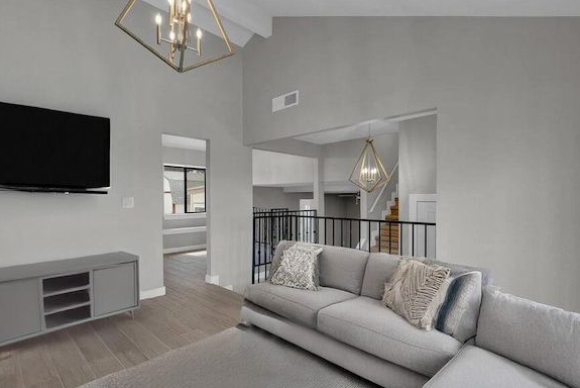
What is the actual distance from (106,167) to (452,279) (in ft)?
11.7

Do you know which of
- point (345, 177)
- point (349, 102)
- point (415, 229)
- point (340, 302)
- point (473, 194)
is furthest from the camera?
point (345, 177)

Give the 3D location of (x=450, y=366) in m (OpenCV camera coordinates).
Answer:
(0.83, 0.89, 1.64)

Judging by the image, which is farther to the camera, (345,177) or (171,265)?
(345,177)

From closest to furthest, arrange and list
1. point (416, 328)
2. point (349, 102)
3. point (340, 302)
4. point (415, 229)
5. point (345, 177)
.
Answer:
point (416, 328) → point (340, 302) → point (349, 102) → point (415, 229) → point (345, 177)

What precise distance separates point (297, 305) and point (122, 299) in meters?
1.96

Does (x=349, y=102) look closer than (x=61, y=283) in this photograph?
No

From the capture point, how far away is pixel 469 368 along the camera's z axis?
5.27ft

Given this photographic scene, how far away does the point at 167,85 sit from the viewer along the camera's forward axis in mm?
4214

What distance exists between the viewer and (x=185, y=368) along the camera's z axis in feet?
7.64

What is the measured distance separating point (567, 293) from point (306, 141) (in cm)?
539

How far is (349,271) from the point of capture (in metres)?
2.83

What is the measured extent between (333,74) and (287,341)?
120 inches

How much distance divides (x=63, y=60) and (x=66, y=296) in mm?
2488

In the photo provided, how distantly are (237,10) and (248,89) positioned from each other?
1.22m

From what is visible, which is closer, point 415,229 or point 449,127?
point 449,127

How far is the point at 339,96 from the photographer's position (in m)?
3.86

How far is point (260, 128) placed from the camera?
4825 mm

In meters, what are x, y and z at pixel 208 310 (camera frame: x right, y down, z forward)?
(-0.96, 1.36, 3.60)

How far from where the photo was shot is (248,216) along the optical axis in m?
5.24

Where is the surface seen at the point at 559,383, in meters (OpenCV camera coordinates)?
(1.30, 0.91, 1.54)

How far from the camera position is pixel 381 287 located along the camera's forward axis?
2.58 metres

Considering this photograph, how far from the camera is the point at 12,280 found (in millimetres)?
2545
